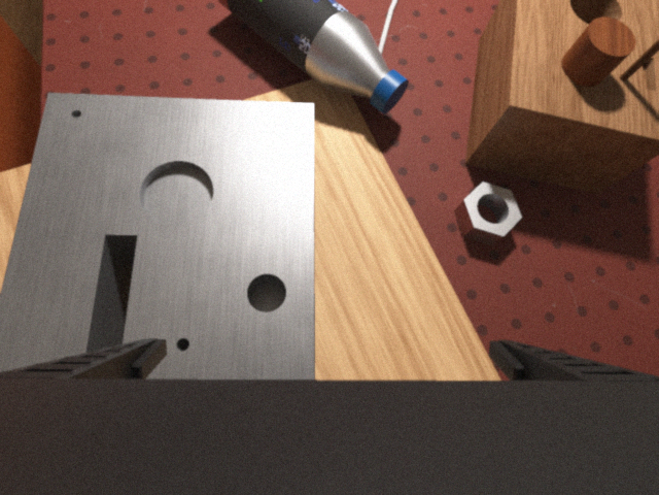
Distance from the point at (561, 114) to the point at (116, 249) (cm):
29.6cm
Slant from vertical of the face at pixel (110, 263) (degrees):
0 deg
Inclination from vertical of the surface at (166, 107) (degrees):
90 deg
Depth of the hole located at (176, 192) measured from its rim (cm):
0.7cm
